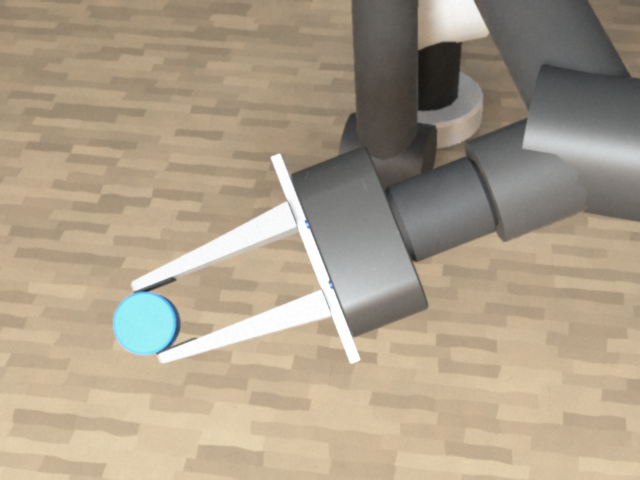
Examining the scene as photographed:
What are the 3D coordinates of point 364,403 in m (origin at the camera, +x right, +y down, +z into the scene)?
(0.039, 0.143, 1.134)

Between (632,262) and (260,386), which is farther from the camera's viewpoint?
(632,262)

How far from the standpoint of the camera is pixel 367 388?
114.8 centimetres

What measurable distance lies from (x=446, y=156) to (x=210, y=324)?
1.198 ft

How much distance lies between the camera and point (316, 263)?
688mm

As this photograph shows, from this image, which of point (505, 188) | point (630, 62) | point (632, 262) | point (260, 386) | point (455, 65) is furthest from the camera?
point (630, 62)

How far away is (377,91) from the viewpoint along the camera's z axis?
116.0cm

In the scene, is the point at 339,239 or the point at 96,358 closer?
the point at 339,239

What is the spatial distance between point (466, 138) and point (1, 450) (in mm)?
630

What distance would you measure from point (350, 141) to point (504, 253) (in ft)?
0.657

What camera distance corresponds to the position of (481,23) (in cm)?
137.4

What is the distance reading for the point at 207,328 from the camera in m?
1.210

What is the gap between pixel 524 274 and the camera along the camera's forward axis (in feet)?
4.166

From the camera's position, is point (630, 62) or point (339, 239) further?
point (630, 62)

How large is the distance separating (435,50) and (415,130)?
20.2 cm

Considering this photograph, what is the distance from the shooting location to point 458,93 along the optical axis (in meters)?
1.463

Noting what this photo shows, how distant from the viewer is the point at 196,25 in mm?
1657

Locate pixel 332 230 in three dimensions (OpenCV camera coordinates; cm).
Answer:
(0.7, -0.5, 67.3)

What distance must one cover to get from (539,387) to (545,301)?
11.7cm

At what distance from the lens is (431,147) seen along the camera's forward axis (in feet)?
4.097

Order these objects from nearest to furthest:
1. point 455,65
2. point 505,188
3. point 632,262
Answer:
point 505,188 < point 632,262 < point 455,65

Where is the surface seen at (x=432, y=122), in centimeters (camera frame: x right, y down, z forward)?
(12.3, -12.9, 141.7)

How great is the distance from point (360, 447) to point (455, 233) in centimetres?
45.7
